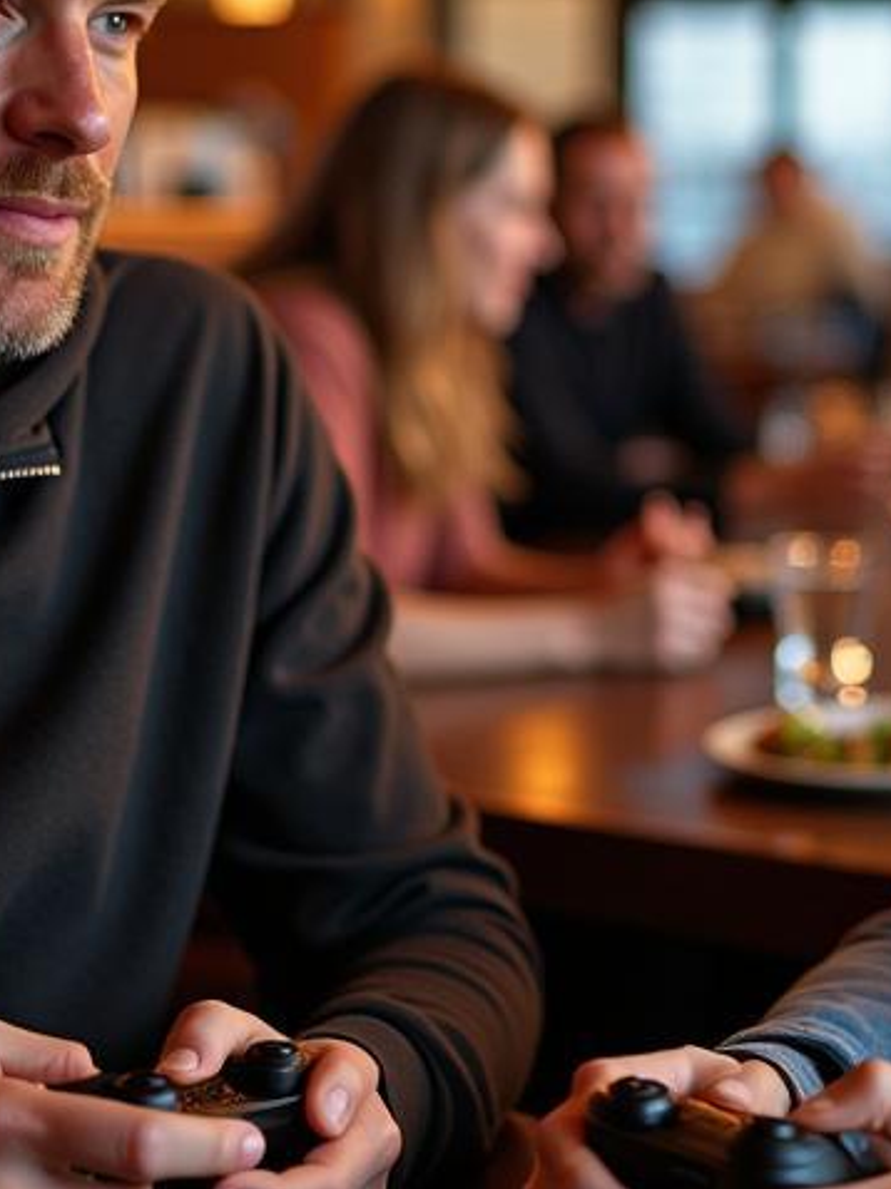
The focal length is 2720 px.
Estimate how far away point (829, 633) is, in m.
2.613
